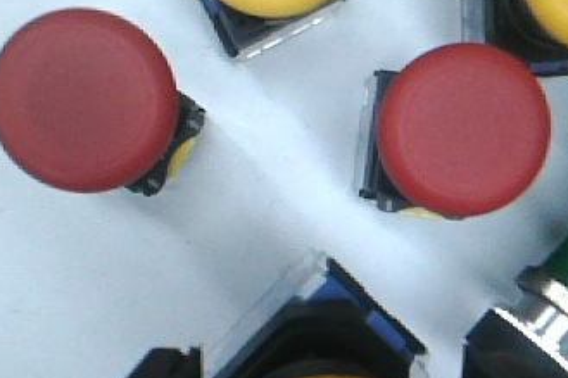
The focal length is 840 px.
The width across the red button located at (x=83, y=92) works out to 1.5 inches.
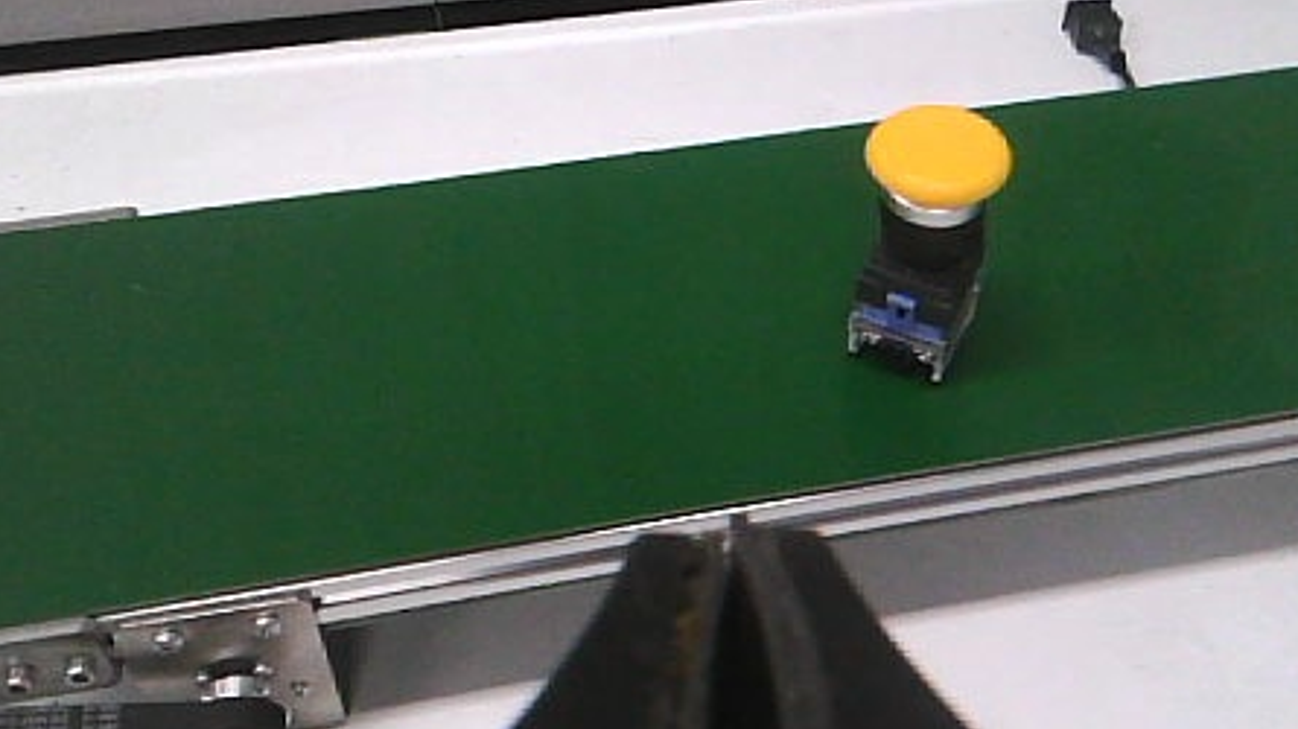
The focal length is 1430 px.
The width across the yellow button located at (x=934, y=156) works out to 1.4 inches.
